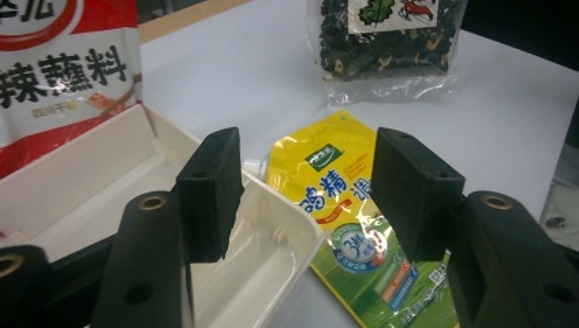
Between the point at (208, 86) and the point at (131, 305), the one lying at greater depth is the point at (208, 86).
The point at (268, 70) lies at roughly 39 centimeters from the camera.
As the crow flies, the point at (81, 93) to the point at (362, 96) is 29 centimeters.
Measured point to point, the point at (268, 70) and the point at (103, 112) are 22 centimeters apart.
